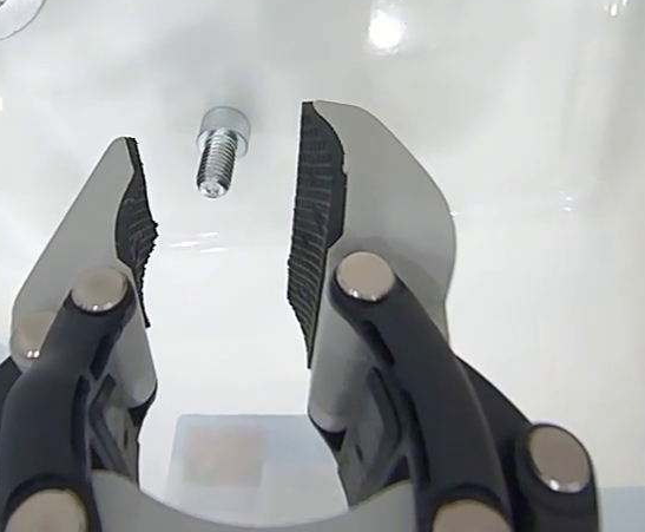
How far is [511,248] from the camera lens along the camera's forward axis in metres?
0.18

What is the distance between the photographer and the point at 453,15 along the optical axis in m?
0.11

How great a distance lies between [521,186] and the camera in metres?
0.16

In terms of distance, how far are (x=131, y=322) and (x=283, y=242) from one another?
0.10 m

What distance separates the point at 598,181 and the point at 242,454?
117 mm

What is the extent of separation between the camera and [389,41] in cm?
11.6

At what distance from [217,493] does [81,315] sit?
0.262ft

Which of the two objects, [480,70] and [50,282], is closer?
[50,282]

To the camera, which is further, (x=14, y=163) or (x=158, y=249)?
(x=158, y=249)

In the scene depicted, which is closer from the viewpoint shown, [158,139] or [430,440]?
[430,440]

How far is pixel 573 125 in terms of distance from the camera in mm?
137

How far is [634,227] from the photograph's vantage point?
17.0cm

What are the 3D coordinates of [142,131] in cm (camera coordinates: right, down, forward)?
(-4.8, -3.3, 13.9)

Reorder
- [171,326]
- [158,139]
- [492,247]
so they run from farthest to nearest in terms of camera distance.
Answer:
[171,326] > [492,247] > [158,139]

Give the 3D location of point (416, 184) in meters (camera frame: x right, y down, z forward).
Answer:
(0.015, -0.014, 0.100)

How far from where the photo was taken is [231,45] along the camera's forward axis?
0.12 meters

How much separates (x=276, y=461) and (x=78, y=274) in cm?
8.0

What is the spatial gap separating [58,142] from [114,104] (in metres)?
0.02

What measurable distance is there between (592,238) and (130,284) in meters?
0.14

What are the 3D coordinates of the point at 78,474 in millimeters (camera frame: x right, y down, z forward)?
(-28, 23, 66)

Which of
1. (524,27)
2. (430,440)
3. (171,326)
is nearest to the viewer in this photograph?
(430,440)

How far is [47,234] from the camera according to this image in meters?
0.18

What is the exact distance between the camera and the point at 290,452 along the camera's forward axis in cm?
14.9
